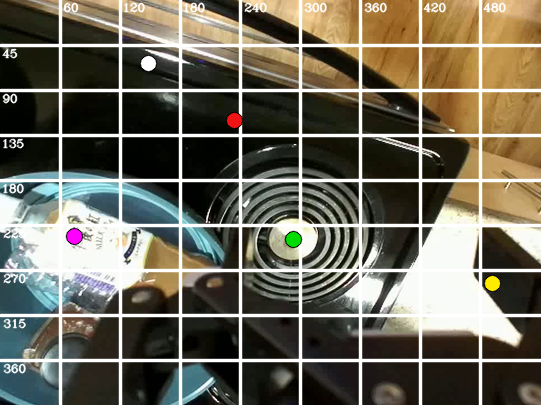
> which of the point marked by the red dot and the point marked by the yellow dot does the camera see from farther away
the point marked by the red dot
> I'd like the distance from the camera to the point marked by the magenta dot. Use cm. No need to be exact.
about 37 cm
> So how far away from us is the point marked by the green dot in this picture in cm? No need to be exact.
about 51 cm
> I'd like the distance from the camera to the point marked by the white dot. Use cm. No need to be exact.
about 43 cm
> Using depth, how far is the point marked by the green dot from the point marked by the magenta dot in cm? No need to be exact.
about 24 cm
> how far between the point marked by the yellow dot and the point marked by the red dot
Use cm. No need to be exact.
about 35 cm
